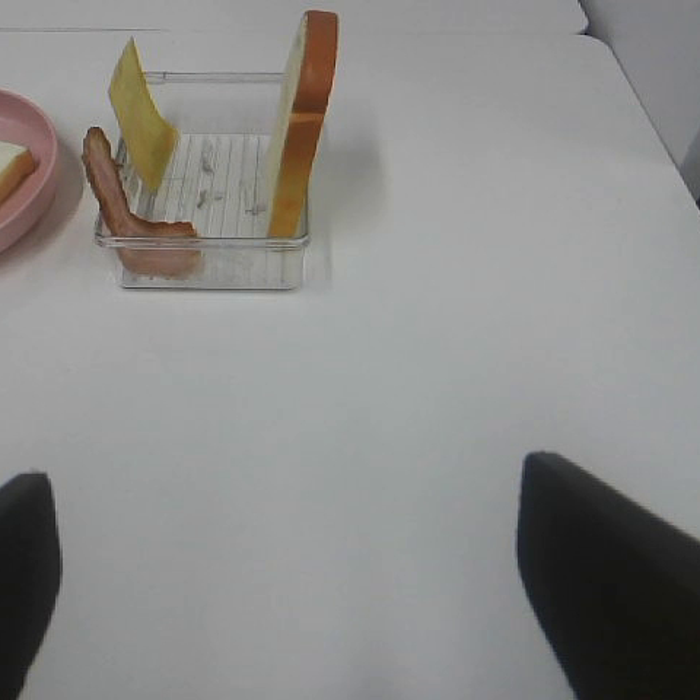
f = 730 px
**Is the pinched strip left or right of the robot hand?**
Left

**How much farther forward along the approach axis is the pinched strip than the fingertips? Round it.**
34 centimetres

